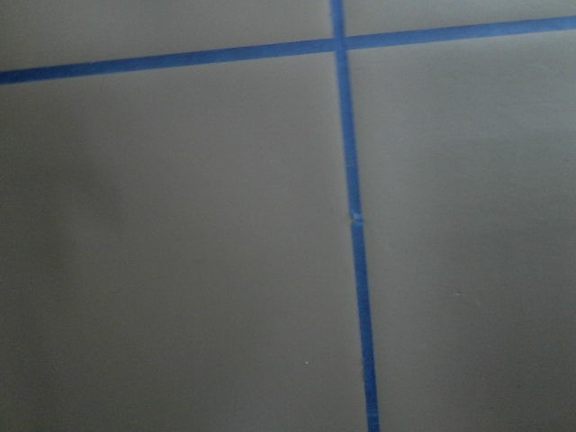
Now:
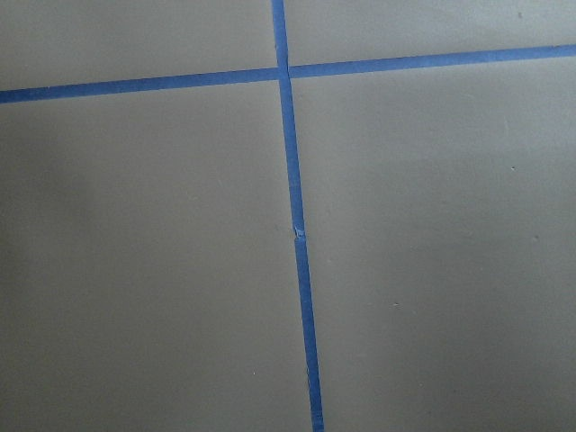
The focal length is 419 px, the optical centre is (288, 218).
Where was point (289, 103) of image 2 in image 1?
[346, 77]
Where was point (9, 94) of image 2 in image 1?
[51, 71]
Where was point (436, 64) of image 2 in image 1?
[506, 32]
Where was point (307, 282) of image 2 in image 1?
[363, 269]
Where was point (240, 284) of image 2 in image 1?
[293, 271]
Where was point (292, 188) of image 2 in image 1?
[348, 169]
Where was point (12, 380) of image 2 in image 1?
[59, 368]
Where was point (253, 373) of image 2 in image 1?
[305, 363]
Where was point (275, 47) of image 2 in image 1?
[332, 15]
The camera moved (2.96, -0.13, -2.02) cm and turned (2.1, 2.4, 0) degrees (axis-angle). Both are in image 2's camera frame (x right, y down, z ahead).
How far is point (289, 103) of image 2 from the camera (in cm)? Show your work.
Match in image 1: (346, 77)
Lens distortion: small
With the camera's turn undone = (346, 77) rotated by (-2.1, -2.4, 0) degrees = (328, 95)
Shift in x = 328 − 289 = 39 px
Pixels from centre = 328 − 288 = 40 px
Depth = (focal length × move right − pixels from centre × move ahead) / shift = (419 × 2.96 − 40 × (-2.02)) / 39 = (1240.24 − (-80.8)) / 39 = 1321.04 / 39 = 33.9 cm
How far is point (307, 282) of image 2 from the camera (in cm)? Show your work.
Match in image 1: (363, 269)
Lens distortion: small
With the camera's turn undone = (363, 269) rotated by (-2.1, -2.4, 0) degrees = (345, 284)
Shift in x = 345 − 307 = 38 px
Pixels from centre = 345 − 288 = 57 px
Depth = (focal length × move right − pixels from centre × move ahead) / shift = (419 × 2.96 − 57 × (-2.02)) / 38 = (1240.24 − (-115.14)) / 38 = 1355.38 / 38 = 35.7 cm
